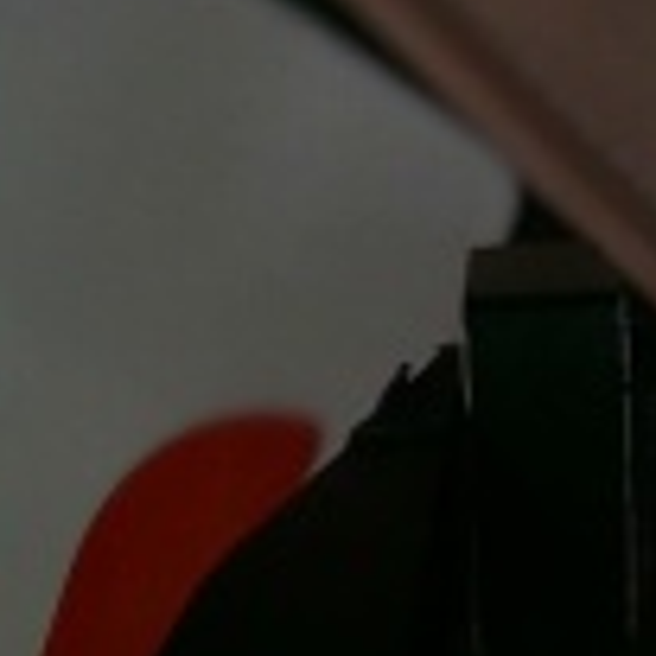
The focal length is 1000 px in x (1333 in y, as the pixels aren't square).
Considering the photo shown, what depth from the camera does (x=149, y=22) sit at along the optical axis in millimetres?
229

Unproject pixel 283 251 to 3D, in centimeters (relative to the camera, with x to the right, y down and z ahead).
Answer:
(-0.9, -1.3, 23.1)

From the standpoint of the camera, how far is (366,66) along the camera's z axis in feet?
0.718

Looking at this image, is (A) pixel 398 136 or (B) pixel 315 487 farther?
(A) pixel 398 136

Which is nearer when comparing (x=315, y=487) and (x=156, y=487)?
(x=315, y=487)

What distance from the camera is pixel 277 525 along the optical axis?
9.7 centimetres

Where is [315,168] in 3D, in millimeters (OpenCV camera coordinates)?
(-2, -27, 226)

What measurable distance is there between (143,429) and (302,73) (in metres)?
0.075

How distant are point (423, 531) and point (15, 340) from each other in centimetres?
17.8

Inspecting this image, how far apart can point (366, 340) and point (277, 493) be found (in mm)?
36

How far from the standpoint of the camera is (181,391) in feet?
0.796

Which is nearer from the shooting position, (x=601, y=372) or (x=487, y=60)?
(x=601, y=372)

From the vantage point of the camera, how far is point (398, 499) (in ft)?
0.323

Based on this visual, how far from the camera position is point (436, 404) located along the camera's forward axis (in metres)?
0.118

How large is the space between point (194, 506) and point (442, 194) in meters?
0.083

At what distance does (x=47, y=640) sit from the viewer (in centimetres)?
26.2

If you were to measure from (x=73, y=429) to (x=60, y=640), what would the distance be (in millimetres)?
41

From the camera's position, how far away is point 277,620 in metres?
0.082

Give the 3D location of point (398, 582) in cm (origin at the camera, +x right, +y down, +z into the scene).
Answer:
(0.6, 1.6, 8.5)

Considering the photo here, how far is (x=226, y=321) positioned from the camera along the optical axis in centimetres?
23.7

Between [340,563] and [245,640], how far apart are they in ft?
0.039
